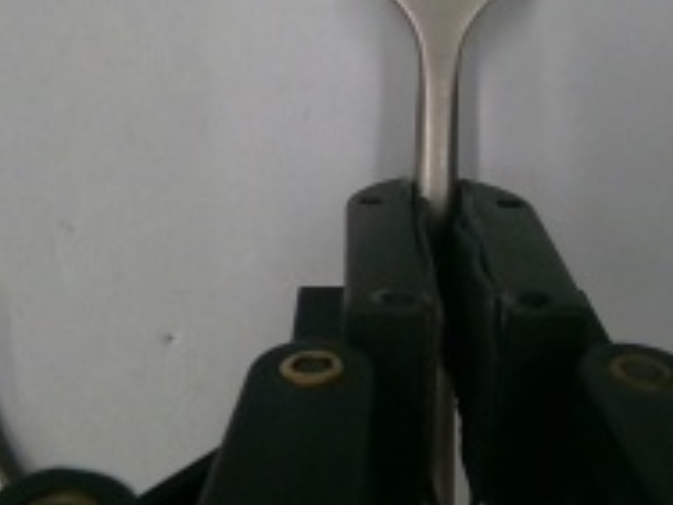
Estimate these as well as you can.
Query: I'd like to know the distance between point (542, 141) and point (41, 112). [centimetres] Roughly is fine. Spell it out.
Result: seven centimetres
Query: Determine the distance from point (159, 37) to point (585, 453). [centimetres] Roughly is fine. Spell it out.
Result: eight centimetres
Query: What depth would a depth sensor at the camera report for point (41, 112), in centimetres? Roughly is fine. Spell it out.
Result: eleven centimetres
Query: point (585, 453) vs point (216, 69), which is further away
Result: point (216, 69)
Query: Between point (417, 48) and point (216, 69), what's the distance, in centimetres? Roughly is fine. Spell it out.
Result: three centimetres
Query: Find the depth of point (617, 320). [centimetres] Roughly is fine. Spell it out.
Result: eleven centimetres
